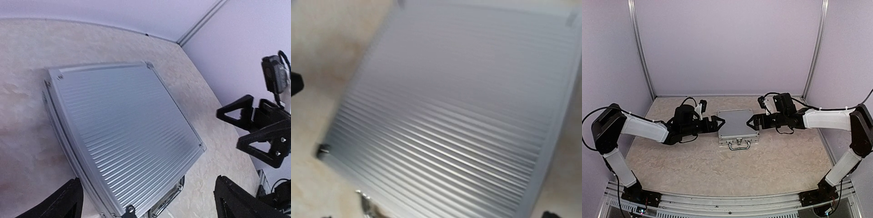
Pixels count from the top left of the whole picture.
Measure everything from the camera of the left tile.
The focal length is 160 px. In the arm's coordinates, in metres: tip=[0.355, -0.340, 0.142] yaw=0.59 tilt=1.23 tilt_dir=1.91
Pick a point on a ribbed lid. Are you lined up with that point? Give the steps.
Ribbed lid: pixel (123, 136)
Spot straight below the gripper: (108, 199)
Gap right in the image ≈ 0.011 m
Gap up in the image ≈ 0.076 m
Image right, in the arm's axes = (cos(yaw), sin(yaw)) = (cos(0.59), sin(0.59)) = (0.831, 0.556)
Image up, in the arm's axes = (-sin(yaw), cos(yaw)) = (-0.556, 0.831)
Move = gap right × image right + gap up × image up = 0.011 × (0.831, 0.556) + 0.076 × (-0.556, 0.831) = (-0.033, 0.069) m
Goal = tip + move = (0.355, -0.340) + (-0.033, 0.069) = (0.322, -0.271) m
Length of the move = √((-0.033)² + 0.069²) = 0.076 m
Lined up (within 0.02 m)? 0.076 ≥ 0.02, so no
